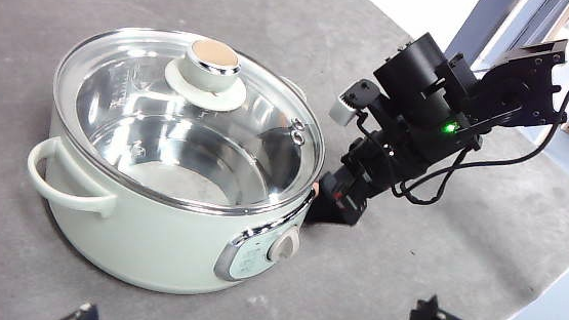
[request] In three-dimensional space, how far apart are the pot at (177, 234) and the lid at (203, 100)? (in centimetres) Format: JSON
[reply] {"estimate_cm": 11.0}
[request] Tell me the distance from the viewpoint to the lid. (in centimetres) Format: JSON
[reply] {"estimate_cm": 37.2}
[request] The lid: how long? (in centimetres) Format: JSON
[reply] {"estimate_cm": 23.7}
